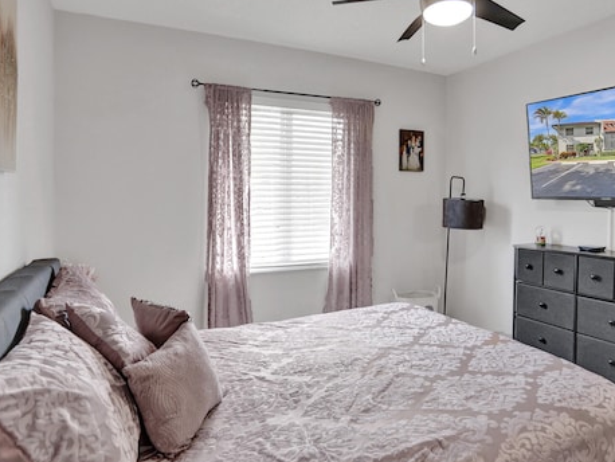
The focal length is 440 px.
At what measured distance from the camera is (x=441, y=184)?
14.9 ft

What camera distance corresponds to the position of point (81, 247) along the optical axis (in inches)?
128

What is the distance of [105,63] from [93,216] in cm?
113

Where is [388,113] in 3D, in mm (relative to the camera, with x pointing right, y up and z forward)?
(803, 1160, 4190)

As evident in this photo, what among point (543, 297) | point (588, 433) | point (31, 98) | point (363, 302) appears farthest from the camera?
point (363, 302)

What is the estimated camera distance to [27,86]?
2.23m

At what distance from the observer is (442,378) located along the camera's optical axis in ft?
5.92

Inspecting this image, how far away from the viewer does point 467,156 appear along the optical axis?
14.0ft

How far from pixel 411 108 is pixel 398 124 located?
247 mm

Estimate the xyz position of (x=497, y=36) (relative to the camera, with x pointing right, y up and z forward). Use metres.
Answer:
(1.53, 1.56, 3.34)

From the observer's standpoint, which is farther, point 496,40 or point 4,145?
point 496,40

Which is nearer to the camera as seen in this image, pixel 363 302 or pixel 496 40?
pixel 496 40

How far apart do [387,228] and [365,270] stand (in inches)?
19.6

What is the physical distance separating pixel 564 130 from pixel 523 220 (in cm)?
87

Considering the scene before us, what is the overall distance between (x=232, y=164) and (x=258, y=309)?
125cm

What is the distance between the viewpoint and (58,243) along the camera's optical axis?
3218 millimetres

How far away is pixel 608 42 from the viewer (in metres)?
2.96

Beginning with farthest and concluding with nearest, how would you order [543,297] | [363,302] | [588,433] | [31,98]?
[363,302], [543,297], [31,98], [588,433]

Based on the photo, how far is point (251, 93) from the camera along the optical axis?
3.58m

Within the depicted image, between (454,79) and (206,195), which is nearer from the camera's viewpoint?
(206,195)

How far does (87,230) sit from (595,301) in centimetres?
355

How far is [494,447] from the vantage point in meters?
1.33

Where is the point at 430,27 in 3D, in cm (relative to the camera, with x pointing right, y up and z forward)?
(93, 154, 317)
